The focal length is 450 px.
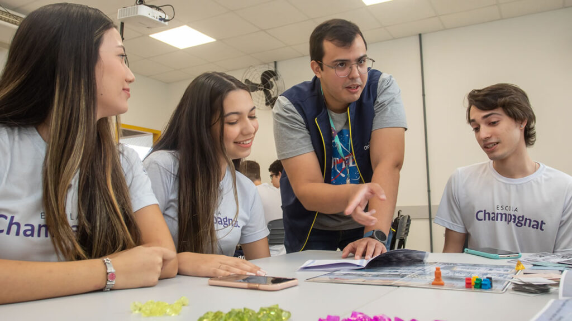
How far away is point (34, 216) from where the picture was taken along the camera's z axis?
36.7 inches

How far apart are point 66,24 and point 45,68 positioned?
0.12 meters

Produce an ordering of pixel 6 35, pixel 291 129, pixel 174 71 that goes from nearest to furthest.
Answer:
1. pixel 291 129
2. pixel 6 35
3. pixel 174 71

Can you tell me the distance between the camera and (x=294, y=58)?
557 cm

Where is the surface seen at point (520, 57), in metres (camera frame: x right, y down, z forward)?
(2.29, -1.00, 4.37)

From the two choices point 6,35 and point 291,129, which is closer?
point 291,129

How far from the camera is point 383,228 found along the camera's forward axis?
59.0 inches

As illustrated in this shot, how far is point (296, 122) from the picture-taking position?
1.74 m

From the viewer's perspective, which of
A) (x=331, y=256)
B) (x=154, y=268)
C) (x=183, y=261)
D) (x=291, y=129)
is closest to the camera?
(x=154, y=268)

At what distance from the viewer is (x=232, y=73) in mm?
5914

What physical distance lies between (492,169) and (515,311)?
52.0 inches

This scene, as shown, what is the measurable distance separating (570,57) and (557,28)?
312 mm

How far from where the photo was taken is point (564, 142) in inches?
163

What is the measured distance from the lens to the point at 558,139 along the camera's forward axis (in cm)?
416

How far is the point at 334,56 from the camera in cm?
165

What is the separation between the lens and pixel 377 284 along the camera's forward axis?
2.80ft

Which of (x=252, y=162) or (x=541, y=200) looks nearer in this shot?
(x=541, y=200)

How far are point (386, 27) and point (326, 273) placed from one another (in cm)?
405

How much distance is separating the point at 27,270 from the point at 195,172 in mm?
746

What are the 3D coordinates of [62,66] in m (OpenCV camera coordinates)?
(-0.51, -0.22, 1.03)

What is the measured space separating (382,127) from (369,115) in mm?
67

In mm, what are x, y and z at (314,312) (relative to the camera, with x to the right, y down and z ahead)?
(42, 222, 655)

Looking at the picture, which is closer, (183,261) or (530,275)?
(530,275)
